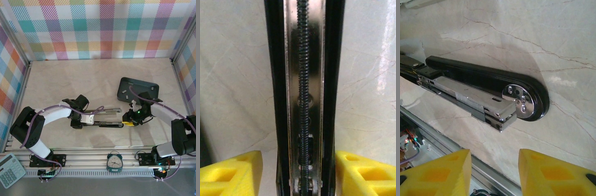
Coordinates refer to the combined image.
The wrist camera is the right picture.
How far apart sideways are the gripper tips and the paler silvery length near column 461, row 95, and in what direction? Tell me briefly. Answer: From here, 1.0 inches to the left.
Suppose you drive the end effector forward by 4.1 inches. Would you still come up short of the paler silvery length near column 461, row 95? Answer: No
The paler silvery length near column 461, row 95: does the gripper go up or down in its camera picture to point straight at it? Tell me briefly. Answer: Go up to aim at the paler silvery length near column 461, row 95.
